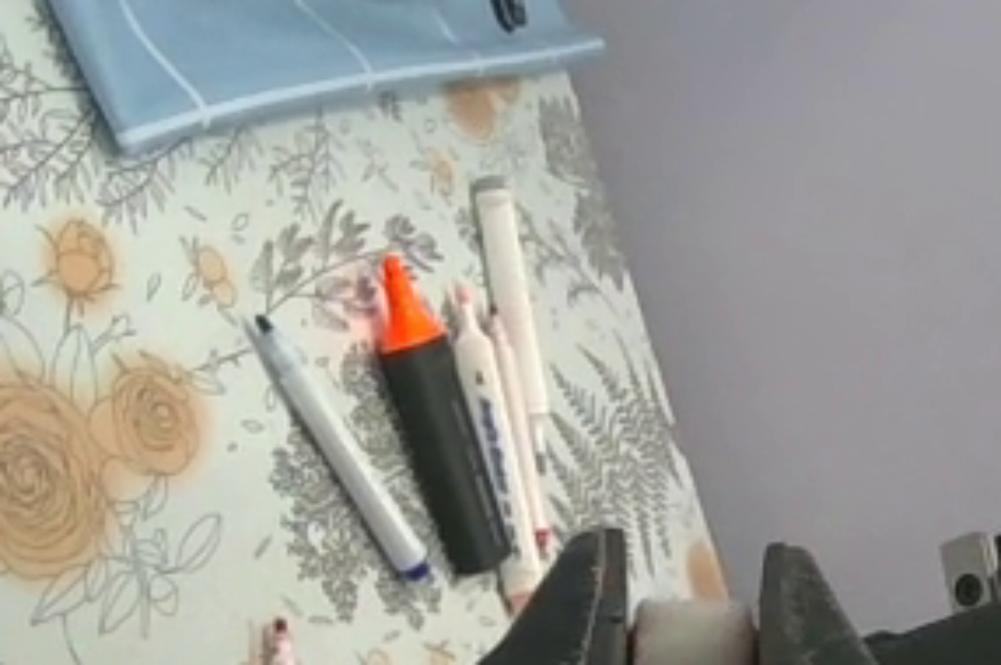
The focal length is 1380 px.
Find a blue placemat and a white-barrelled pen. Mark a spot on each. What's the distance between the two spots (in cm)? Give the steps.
Blue placemat: pixel (288, 22), depth ≈ 40.1 cm
White-barrelled pen: pixel (288, 365), depth ≈ 36.4 cm
Difference across the image ≈ 10.2 cm
Depth difference = 40.1 - 36.4 = 3.7 cm
Total distance = √(difference across the image² + depth difference²) = √(10.2² + 3.7²) = 10.9 cm
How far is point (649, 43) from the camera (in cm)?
66.1
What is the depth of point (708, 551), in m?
0.629
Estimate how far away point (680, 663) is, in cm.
12.2
